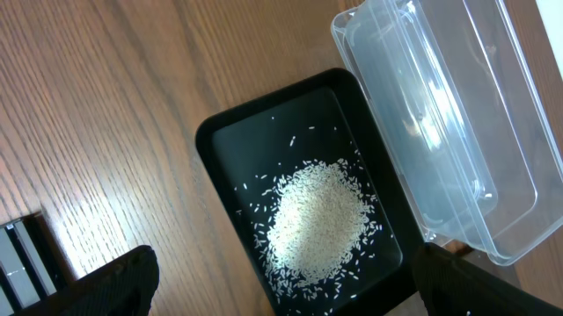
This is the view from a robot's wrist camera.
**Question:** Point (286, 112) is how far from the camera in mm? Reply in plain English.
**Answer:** The range from the camera to point (286, 112) is 325 mm.

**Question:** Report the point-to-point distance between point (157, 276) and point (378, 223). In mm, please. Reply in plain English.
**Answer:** Between point (157, 276) and point (378, 223), the distance is 305 mm.

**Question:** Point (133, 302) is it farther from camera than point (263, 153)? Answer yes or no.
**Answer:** no

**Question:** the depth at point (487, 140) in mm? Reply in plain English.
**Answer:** The z-distance from the camera to point (487, 140) is 362 mm.

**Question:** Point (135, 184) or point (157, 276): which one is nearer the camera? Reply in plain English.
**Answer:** The nearer to the camera, of point (135, 184) and point (157, 276), is point (157, 276).

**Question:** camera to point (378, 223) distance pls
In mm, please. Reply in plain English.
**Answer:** Point (378, 223) is at a depth of 354 mm.

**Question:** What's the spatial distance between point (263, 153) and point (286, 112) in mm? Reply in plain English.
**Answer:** The actual distance between point (263, 153) and point (286, 112) is close to 53 mm.

